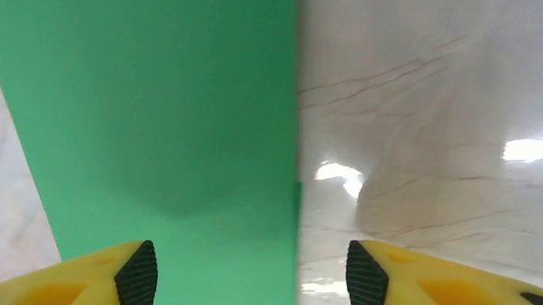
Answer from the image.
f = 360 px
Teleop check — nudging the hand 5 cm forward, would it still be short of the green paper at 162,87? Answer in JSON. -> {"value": false}
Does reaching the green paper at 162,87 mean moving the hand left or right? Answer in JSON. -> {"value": "left"}
